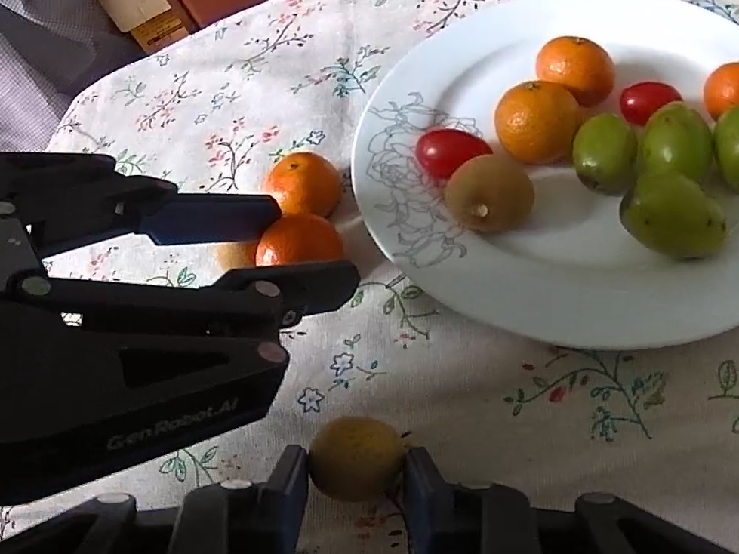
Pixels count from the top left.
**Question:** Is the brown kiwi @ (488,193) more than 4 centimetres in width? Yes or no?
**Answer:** no

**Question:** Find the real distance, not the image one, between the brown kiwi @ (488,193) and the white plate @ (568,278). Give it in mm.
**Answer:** 39 millimetres

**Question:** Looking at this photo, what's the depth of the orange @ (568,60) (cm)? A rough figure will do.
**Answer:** 20 centimetres

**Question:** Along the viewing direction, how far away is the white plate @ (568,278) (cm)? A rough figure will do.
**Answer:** 17 centimetres

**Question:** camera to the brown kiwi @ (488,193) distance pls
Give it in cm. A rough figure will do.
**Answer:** 18 centimetres

